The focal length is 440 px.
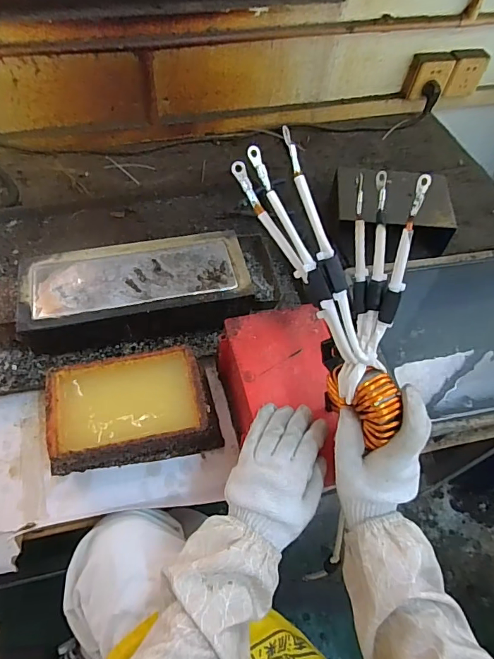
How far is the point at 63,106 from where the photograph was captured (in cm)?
94.6

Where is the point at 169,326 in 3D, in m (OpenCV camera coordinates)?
(-0.125, -0.003, 0.698)

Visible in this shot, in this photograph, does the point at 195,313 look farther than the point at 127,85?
No

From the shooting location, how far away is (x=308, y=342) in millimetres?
578

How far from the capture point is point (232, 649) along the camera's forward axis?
1.231ft

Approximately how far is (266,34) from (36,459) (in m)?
0.913

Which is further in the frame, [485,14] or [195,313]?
[485,14]

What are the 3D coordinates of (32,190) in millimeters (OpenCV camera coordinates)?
(-441, -283, 897)

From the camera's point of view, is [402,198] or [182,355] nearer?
[182,355]

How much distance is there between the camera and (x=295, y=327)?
0.594 metres

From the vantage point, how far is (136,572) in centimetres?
45.8

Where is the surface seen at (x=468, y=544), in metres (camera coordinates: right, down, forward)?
(0.652, 0.639, 1.303)

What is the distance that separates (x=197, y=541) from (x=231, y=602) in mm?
64

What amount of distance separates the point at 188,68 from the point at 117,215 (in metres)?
0.365

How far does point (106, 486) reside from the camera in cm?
56.7

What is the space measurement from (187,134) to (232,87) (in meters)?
0.141

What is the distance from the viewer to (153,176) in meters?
0.944

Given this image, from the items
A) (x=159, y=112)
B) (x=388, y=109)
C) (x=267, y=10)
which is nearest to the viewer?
(x=267, y=10)

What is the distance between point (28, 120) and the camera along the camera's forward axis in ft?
3.094

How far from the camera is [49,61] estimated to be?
866 millimetres

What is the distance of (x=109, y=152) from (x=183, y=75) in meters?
0.226

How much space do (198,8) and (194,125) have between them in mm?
227

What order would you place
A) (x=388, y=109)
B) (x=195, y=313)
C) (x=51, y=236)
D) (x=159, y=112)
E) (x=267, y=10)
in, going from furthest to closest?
(x=388, y=109)
(x=159, y=112)
(x=267, y=10)
(x=51, y=236)
(x=195, y=313)
